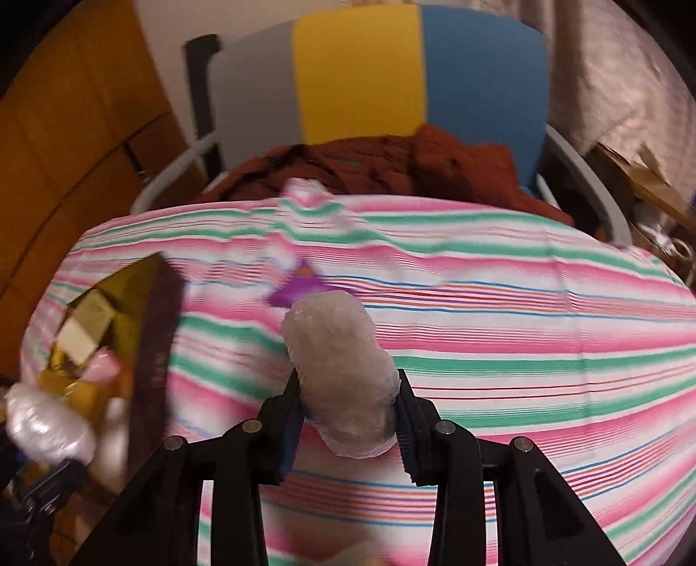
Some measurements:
deeper object, the surface at (x=239, y=129) vs the box located at (x=131, y=314) ... The surface at (x=239, y=129).
nearer to lens (the surface at (x=198, y=422) / the surface at (x=439, y=158)) ... The surface at (x=198, y=422).
spatial distance the surface at (x=239, y=129) to the box located at (x=131, y=314) ... 859 mm.
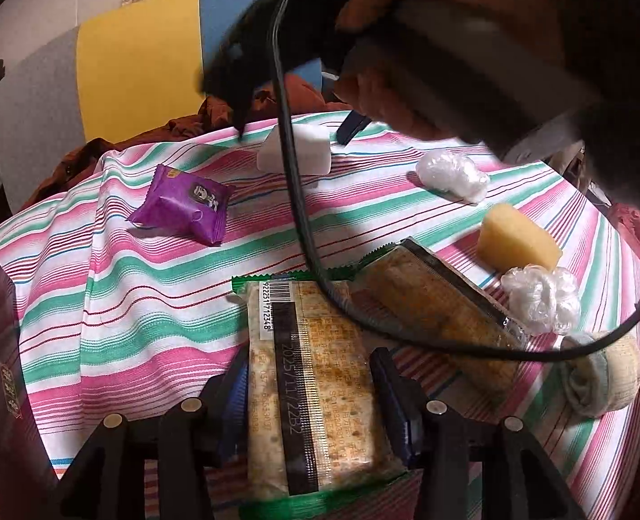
deeper object, the cracker pack located at (x=313, y=384) vs the glossy purple sachet located at (x=183, y=204) ... The glossy purple sachet.
nearer to lens (the surface at (x=263, y=130) / the striped cloth located at (x=140, y=294)) ... The striped cloth located at (x=140, y=294).
spatial distance the cracker pack located at (x=313, y=384) to the glossy purple sachet located at (x=183, y=204) ... 130 mm.
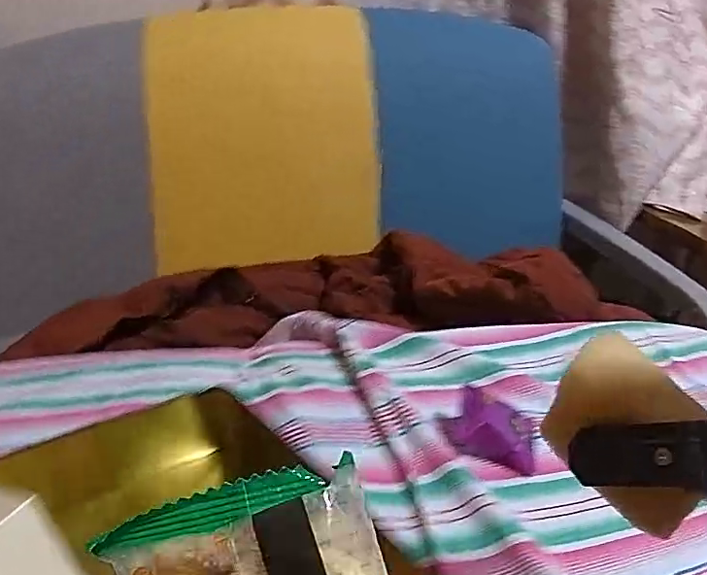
deeper object, the gold tray located at (x=189, y=435) vs the surface at (x=44, y=39) ... The surface at (x=44, y=39).
nearer to lens (the surface at (x=368, y=448) / the surface at (x=293, y=543)) ... The surface at (x=293, y=543).
spatial distance the gold tray located at (x=189, y=435) to the surface at (x=246, y=329) ... 355 mm.
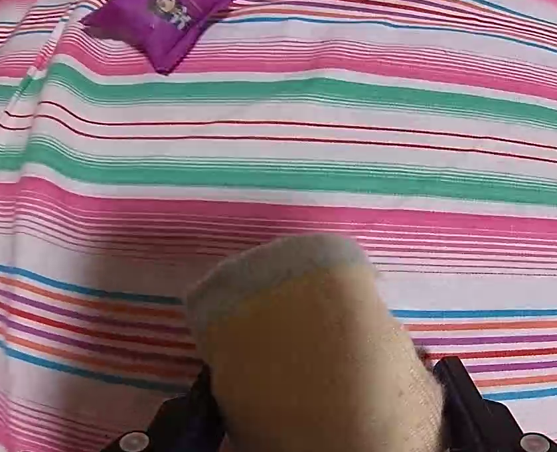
deeper object, the surface at (x=312, y=24) vs the pale blue cuff located at (x=286, y=267) ... The surface at (x=312, y=24).
nearer to lens (the purple pillow-shaped snack packet located at (x=159, y=12) / the surface at (x=441, y=306)) ... The surface at (x=441, y=306).
spatial distance the surface at (x=316, y=445) to the pale blue cuff located at (x=286, y=267) ... 45 mm.
